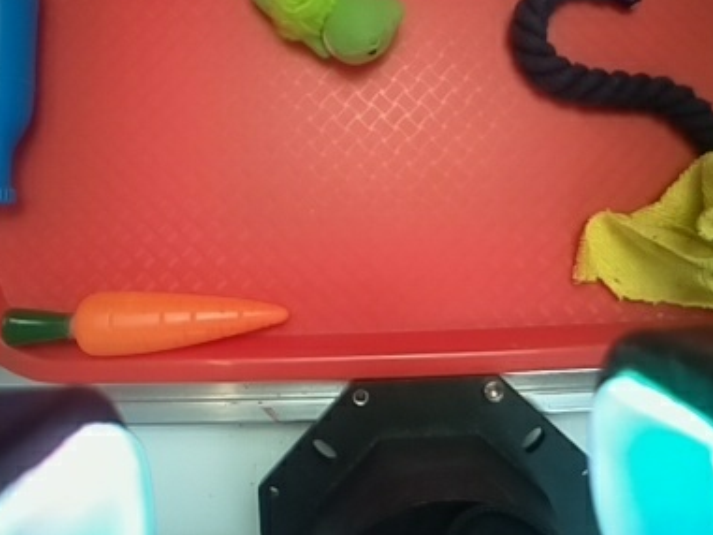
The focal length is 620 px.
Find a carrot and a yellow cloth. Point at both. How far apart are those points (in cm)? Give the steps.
Carrot: at (163, 318), depth ≈ 27.6 cm
Yellow cloth: at (698, 232), depth ≈ 28.2 cm
Offset in the image plane ≈ 24.8 cm
Depth offset = 28.2 - 27.6 = 0.6 cm
Distance = sqrt(offset in the image plane^2 + depth offset^2) = sqrt(24.8^2 + 0.6^2) = 24.8 cm
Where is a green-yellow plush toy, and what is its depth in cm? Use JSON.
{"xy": [332, 6], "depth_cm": 29.1}
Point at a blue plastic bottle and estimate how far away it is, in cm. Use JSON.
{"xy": [0, 77], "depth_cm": 28.1}
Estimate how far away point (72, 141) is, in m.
0.301
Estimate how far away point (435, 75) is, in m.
0.306
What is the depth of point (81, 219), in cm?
29.8
